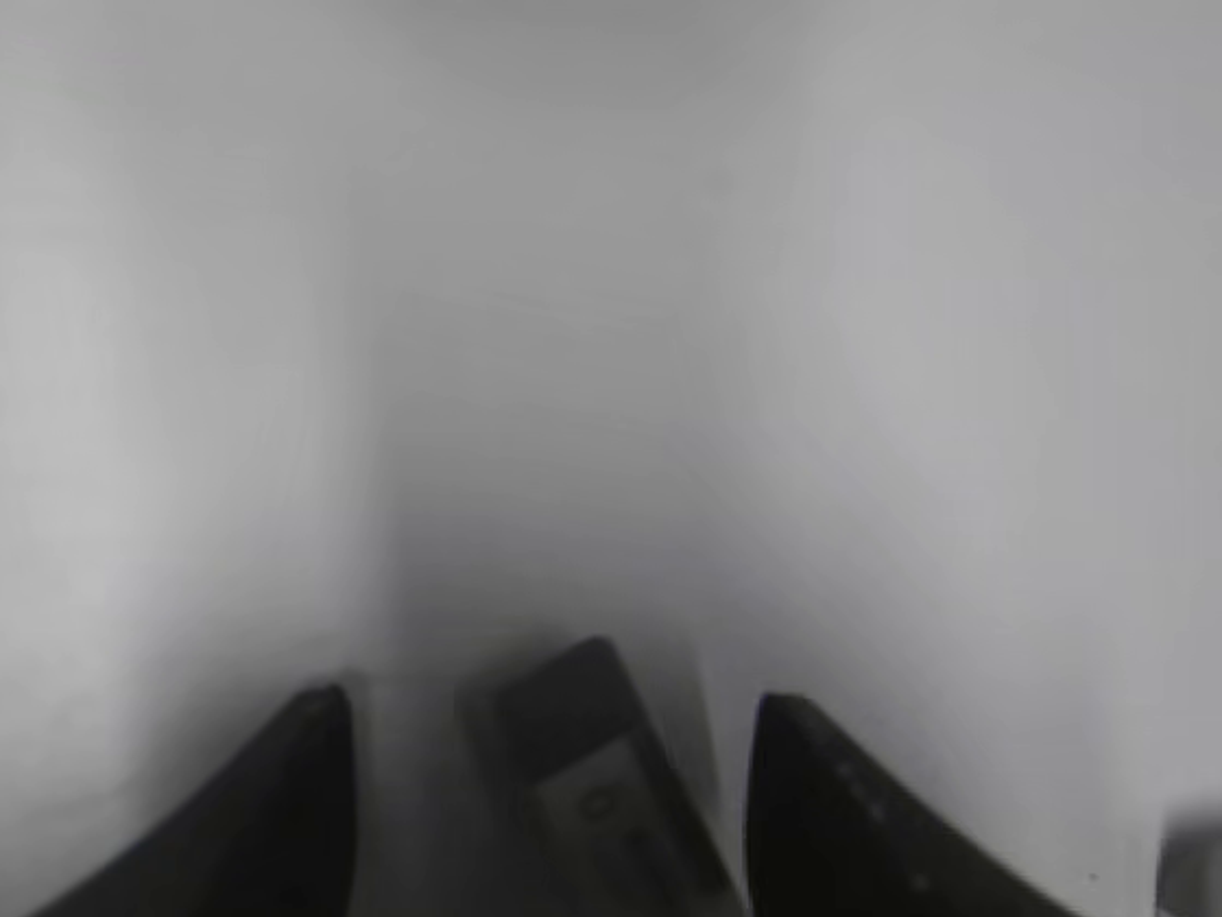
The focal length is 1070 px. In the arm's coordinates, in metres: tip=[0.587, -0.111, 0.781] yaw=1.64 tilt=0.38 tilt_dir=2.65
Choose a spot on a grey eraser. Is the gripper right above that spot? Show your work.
Grey eraser: pixel (620, 841)
Where the gripper would land: (548, 802)
Error right in the image ≈ 0.008 m
Error up in the image ≈ -0.004 m
Image right, in the arm's axes = (cos(yaw), sin(yaw)) = (cos(1.64), sin(1.64)) = (-0.069, 0.998)
Image up, in the arm's axes = (-sin(yaw), cos(yaw)) = (-0.998, -0.069)
Move = error right × image right + error up × image up = 0.008 × (-0.069, 0.998) + (-0.004) × (-0.998, -0.069) = (0.003, 0.008) m
New position = tip + move = (0.587, -0.111) + (0.003, 0.008) = (0.590, -0.103) m
Length of the move = √(0.003² + 0.008²) = 0.009 m
Lined up (within 0.02 m)? 0.009 < 0.02, so yes
